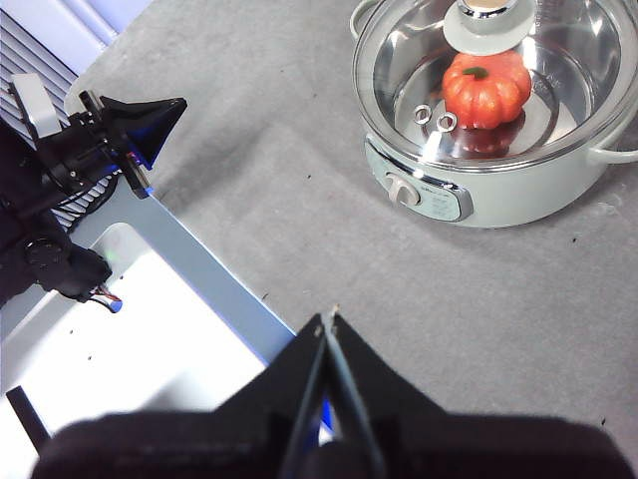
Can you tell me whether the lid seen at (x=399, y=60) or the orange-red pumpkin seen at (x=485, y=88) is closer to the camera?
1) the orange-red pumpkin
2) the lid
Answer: 1
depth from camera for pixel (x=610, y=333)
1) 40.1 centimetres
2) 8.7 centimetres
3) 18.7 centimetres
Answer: 1
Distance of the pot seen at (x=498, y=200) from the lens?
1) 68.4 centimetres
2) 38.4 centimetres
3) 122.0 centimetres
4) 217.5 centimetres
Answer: 2
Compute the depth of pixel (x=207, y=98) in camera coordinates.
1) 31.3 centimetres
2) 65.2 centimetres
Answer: 2
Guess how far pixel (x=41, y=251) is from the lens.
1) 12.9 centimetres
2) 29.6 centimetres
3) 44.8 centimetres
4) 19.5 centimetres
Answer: 3
